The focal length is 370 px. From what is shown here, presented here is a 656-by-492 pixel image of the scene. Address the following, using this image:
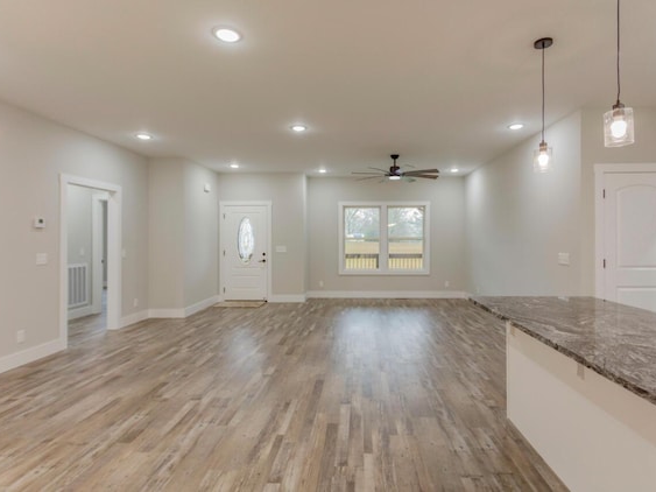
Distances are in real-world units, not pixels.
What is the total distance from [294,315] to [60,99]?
4460 mm

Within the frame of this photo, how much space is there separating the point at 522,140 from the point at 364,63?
3354 millimetres

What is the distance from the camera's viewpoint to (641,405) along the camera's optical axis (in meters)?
1.37

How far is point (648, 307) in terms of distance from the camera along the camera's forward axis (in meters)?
3.89

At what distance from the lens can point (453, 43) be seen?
2689mm

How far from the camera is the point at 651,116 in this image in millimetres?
3886

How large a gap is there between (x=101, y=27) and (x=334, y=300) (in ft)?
21.5

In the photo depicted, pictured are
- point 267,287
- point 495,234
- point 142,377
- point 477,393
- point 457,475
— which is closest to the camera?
point 457,475

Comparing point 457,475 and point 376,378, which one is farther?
point 376,378

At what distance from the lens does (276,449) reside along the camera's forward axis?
240 cm

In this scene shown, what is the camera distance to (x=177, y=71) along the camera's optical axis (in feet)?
10.6

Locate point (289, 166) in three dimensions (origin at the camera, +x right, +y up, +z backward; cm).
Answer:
(-74, 155, -726)

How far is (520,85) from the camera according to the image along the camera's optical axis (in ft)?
11.1

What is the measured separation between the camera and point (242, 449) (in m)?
2.41

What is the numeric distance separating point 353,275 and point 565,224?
16.3 feet

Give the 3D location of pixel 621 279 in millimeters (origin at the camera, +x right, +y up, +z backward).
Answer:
(3176, -359, -3889)

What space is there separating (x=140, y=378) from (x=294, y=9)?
349 cm

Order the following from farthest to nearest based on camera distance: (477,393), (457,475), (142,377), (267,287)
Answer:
1. (267,287)
2. (142,377)
3. (477,393)
4. (457,475)

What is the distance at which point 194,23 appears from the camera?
2521 mm

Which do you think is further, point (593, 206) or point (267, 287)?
point (267, 287)

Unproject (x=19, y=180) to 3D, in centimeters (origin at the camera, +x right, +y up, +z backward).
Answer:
(-332, 71, -416)

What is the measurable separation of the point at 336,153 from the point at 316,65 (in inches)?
121

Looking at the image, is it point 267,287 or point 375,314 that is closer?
point 375,314
